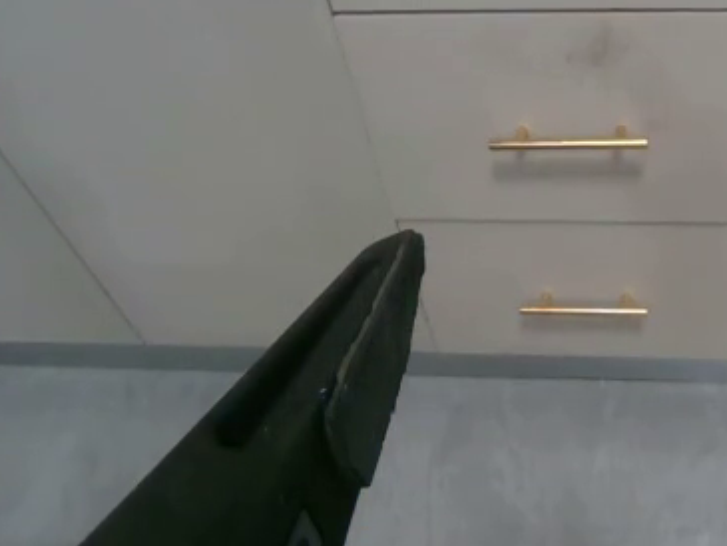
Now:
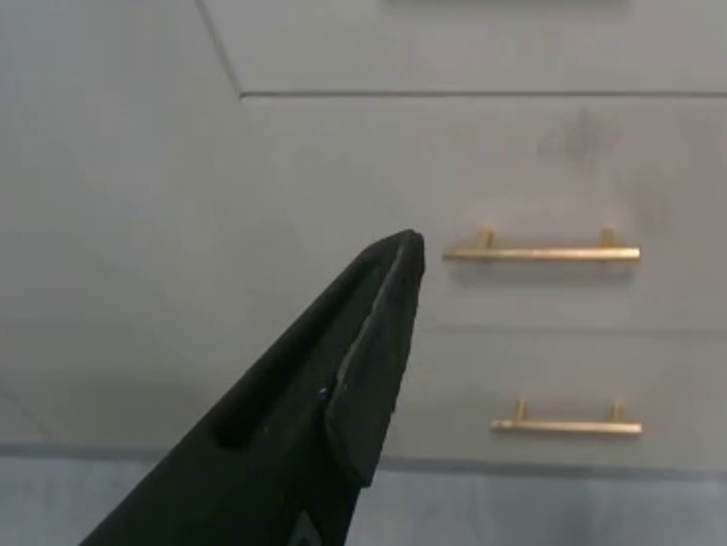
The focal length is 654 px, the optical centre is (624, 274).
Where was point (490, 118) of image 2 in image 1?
[531, 31]
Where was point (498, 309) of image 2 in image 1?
[530, 203]
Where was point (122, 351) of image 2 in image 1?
[211, 251]
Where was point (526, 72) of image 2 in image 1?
out of view
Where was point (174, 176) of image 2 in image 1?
[275, 85]
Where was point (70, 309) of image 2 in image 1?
[173, 211]
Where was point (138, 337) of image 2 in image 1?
[226, 237]
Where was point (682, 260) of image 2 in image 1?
[680, 154]
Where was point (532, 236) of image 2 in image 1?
[560, 134]
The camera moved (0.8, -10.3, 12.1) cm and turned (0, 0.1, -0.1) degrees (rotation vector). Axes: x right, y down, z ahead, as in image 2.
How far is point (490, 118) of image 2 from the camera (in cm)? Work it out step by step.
In image 1: (531, 31)
Lens distortion: small
Without the rotation = (531, 31) rotated by (0, -0.1, 0.1) degrees = (530, 31)
Parallax in y = 31 - 118 = -87 px
Pixels from centre = 31 - 274 = -243 px
Depth = (focal length * move down - pixels from centre * move ahead) / parallax = (654 * (-10.3) - (-243) * 12.1) / (-87) = (-6736.2 - (-2940.3)) / (-87) = -3795.9 / (-87) = 43.6 cm
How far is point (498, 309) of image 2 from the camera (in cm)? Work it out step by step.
In image 1: (530, 203)
Lens distortion: small
Without the rotation = (530, 203) rotated by (0, -0.1, 0.1) degrees = (529, 203)
Parallax in y = 203 - 309 = -106 px
Pixels from centre = 203 - 274 = -71 px
Depth = (focal length * move down - pixels from centre * move ahead) / parallax = (654 * (-10.3) - (-71) * 12.1) / (-106) = (-6736.2 - (-859.1)) / (-106) = -5877.1 / (-106) = 55.4 cm
